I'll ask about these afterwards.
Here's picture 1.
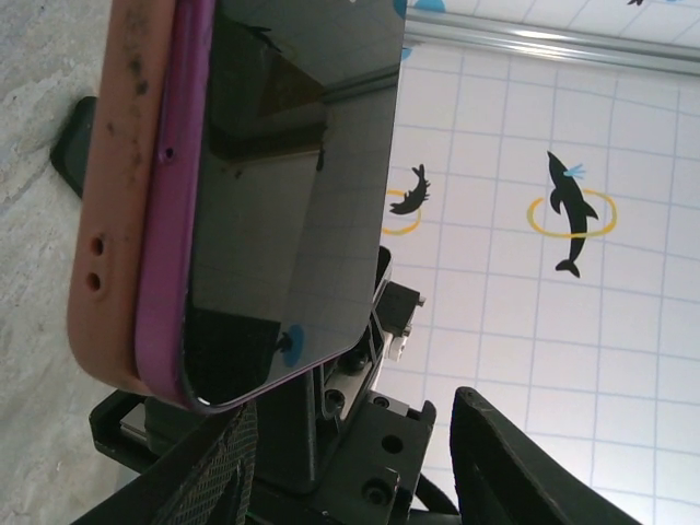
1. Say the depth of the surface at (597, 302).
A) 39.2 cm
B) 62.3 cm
B) 62.3 cm
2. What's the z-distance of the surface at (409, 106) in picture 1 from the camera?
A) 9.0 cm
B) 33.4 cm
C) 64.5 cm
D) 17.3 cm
C) 64.5 cm
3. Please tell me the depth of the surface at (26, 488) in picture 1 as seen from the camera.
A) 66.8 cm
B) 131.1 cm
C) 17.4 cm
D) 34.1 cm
D) 34.1 cm
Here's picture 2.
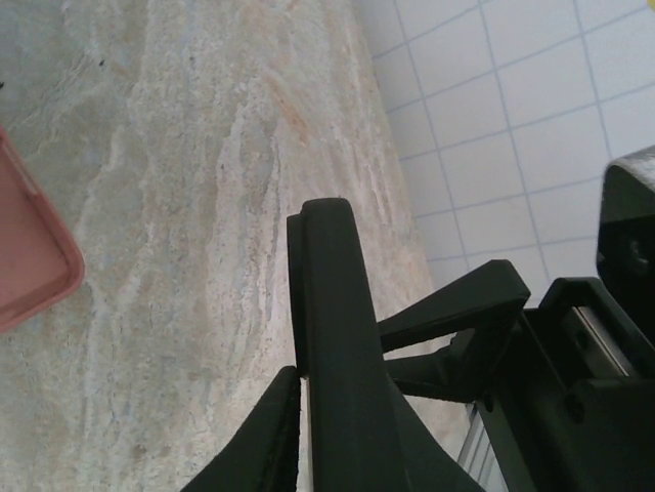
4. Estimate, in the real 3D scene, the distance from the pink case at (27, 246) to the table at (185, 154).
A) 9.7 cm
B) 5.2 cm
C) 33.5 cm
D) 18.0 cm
A) 9.7 cm
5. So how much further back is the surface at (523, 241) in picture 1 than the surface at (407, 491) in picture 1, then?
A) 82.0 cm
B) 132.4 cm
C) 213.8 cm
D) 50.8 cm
D) 50.8 cm
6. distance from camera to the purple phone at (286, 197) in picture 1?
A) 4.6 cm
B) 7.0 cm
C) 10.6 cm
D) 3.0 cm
B) 7.0 cm
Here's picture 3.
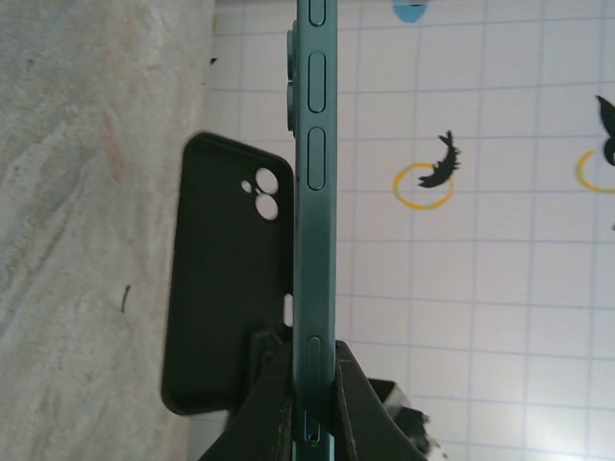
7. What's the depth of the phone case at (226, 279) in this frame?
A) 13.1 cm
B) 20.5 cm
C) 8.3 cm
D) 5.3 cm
B) 20.5 cm
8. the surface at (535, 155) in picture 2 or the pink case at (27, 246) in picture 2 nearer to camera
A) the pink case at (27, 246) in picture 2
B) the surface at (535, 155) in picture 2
A) the pink case at (27, 246) in picture 2
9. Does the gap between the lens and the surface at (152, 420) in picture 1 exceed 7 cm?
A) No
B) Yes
B) Yes
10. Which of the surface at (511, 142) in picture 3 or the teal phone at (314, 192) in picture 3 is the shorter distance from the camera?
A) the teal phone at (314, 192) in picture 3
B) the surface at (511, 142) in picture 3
A) the teal phone at (314, 192) in picture 3
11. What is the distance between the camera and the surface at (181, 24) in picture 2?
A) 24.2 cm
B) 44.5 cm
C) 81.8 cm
A) 24.2 cm
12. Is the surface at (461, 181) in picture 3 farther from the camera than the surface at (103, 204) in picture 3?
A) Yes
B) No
A) Yes
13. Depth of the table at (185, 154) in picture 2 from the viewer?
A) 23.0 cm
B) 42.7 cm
A) 23.0 cm
